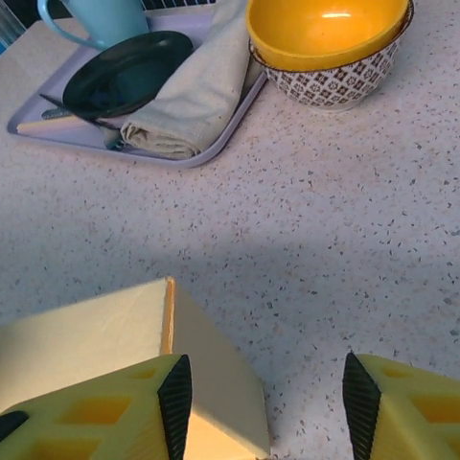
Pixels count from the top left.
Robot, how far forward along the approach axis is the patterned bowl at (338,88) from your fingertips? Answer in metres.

0.206

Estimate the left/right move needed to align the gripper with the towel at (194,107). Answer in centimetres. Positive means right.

-6.1

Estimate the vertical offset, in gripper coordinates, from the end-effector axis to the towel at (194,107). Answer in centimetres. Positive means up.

2.7

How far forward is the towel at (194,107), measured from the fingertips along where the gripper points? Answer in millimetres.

267

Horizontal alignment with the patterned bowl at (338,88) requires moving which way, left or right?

right

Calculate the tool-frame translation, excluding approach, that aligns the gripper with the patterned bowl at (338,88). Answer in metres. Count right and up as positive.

[0.050, 0.048]

